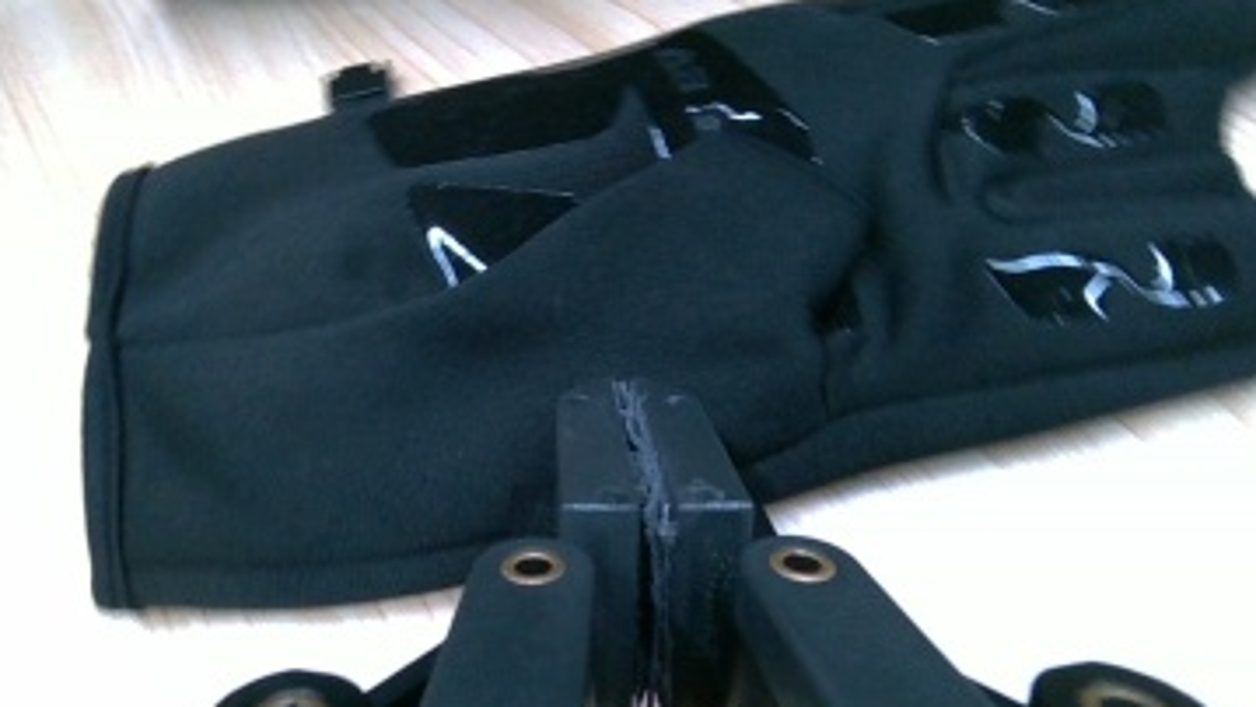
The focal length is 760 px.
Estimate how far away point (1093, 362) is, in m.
0.106
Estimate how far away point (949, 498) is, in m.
0.102
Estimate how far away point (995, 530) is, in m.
0.101
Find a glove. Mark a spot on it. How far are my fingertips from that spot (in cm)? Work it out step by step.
Where the fingertips would meet: pixel (618, 432), depth: about 11.2 cm
Glove: pixel (872, 211), depth: about 12.5 cm
Ahead = object depth - fingertip depth = 12.5 - 11.2 = 1.3 cm
Right of the fingertips: about 4.3 cm
Down from the fingertips: about -3.6 cm
Distance = sqrt(ahead^2 + right^2 + down^2) = sqrt(1.3^2 + 4.3^2 + (-3.6)^2) = 5.8 cm
